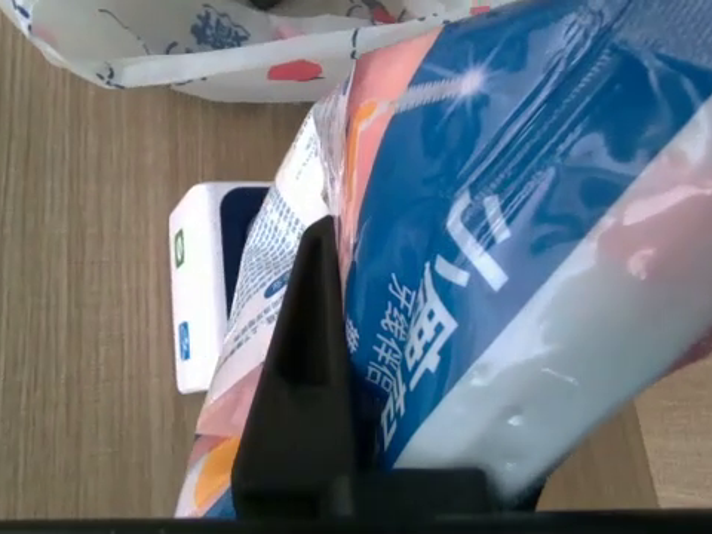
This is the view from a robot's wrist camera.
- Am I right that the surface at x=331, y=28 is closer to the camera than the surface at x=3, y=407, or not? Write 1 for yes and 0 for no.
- 0
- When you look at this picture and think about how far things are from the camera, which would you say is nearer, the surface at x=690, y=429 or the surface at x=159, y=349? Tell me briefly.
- Going with the surface at x=159, y=349.
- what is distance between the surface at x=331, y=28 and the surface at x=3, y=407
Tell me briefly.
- Best guess: 11.0 inches.
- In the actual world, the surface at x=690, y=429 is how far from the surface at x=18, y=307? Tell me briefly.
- roughly 15.5 inches
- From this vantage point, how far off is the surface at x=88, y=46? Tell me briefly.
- Somewhere near 9.0 inches.
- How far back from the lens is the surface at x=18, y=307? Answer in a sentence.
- It's about 7.8 inches away.
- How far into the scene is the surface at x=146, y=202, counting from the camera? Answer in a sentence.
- The surface at x=146, y=202 sits about 9.4 inches away.
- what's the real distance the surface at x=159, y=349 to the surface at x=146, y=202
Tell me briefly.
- Roughly 3.0 inches.
